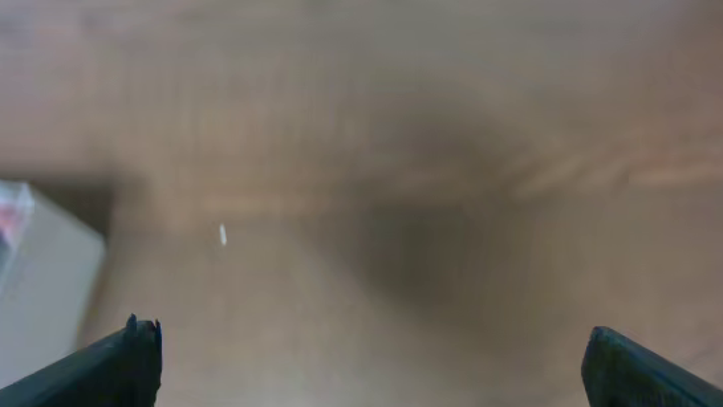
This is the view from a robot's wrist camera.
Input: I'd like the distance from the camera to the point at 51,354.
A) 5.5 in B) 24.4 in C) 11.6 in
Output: C) 11.6 in
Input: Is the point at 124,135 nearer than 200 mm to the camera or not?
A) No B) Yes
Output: A) No
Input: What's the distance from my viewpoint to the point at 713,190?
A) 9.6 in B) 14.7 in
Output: B) 14.7 in
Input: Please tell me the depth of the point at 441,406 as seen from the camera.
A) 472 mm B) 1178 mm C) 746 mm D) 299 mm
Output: D) 299 mm
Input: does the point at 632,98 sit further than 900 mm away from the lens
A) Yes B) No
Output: B) No
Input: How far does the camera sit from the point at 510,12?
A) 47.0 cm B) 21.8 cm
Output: A) 47.0 cm
